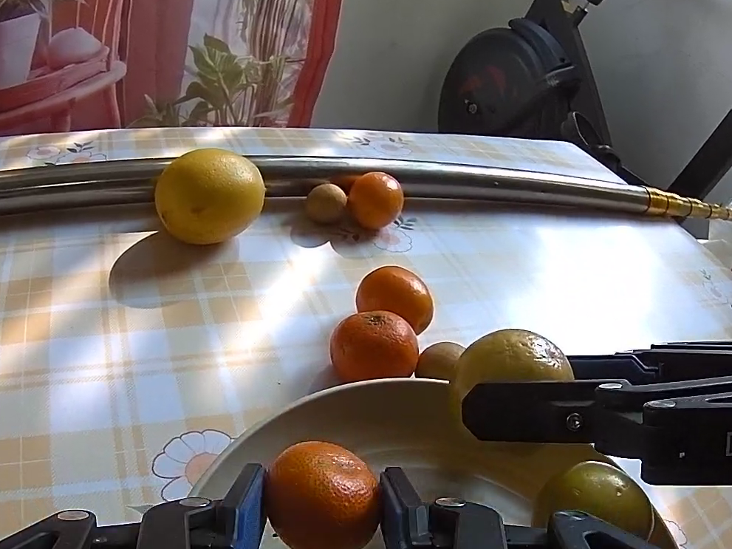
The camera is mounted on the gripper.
[request] Suppose two copies of the long metal tube slid sideways at the same speed in opposite directions. Which way, right or left, is the one that exits the photo first going?
[reply] left
[request] Which side of the frame, left or right, would you cut away to lose the lemon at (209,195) while keeping the mandarin at (320,492)?
[reply] left
[request] Imagine wiping the image blank with a sideways stroke beginning at the right border. Does the lemon vanish ahead of the centre point?
[reply] no
[request] Which would a tape measure from the camera show a smaller reading for, the mandarin at (320,492) or the long metal tube?
[reply] the mandarin
[request] First claim: the long metal tube is closer to the camera than the mandarin at (320,492). Second claim: the mandarin at (320,492) is closer to the camera than the long metal tube. Which should be accepted, the second claim or the first claim?
[reply] the second claim
